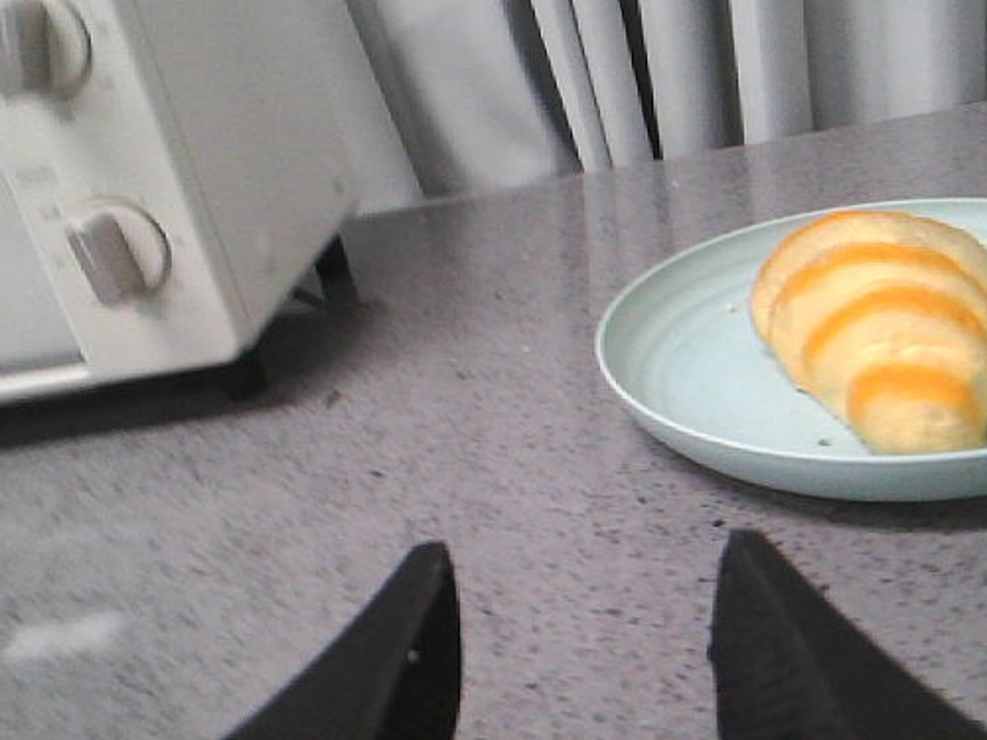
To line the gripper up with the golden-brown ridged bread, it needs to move 0.088 m to the right.
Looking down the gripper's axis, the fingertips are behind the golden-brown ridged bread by 0.175 m.
